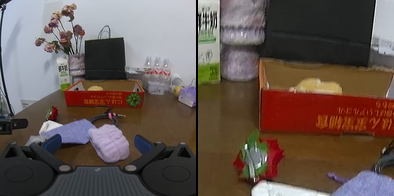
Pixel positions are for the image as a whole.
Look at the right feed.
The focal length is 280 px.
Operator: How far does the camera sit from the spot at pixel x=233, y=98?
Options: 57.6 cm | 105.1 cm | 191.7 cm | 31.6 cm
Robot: 57.6 cm
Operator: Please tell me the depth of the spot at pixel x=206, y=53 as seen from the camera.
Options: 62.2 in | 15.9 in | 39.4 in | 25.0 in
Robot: 25.0 in
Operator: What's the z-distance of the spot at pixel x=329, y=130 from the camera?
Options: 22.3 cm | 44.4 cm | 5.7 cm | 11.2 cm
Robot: 44.4 cm
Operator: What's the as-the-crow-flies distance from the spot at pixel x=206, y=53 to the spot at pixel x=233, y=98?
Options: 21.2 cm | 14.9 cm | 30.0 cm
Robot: 14.9 cm
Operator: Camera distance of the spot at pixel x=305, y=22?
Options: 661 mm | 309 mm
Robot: 661 mm
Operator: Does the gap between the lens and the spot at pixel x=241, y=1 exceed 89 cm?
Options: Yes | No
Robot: No
